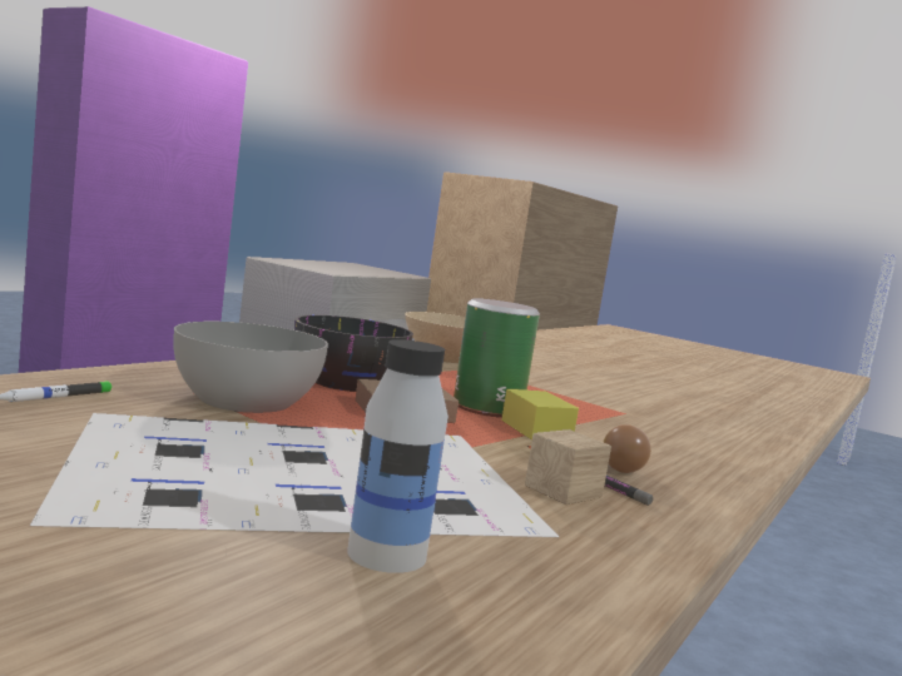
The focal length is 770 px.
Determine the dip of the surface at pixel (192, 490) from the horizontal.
0 deg
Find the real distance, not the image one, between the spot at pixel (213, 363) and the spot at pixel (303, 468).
14.3 cm
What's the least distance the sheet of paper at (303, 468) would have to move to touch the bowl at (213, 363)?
2.3 cm
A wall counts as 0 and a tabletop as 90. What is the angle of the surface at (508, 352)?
0 deg
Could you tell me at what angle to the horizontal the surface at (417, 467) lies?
90 deg
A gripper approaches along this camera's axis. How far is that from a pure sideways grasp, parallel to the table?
8 deg
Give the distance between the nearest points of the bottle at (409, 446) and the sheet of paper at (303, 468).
0.5 cm
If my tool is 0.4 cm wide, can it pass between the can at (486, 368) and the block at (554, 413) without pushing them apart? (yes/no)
yes
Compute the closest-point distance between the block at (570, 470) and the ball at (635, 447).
5.5 cm
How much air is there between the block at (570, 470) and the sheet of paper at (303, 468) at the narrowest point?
1.4 cm
